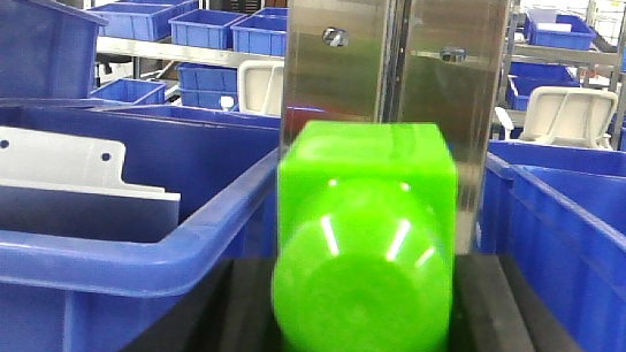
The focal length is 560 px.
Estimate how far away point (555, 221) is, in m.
0.443
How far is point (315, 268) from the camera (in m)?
0.087
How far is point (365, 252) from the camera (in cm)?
8.6
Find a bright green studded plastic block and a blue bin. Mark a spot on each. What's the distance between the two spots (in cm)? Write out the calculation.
Bright green studded plastic block: pixel (366, 189), depth ≈ 9.4 cm
Blue bin: pixel (47, 37), depth ≈ 85.7 cm
Gap across the image ≈ 48.9 cm
Depth gap = 85.7 - 9.4 = 76.3 cm
Straight-line distance = sqrt(gap across the image^2 + depth gap^2) = sqrt(48.9^2 + 76.3^2) = 90.6 cm
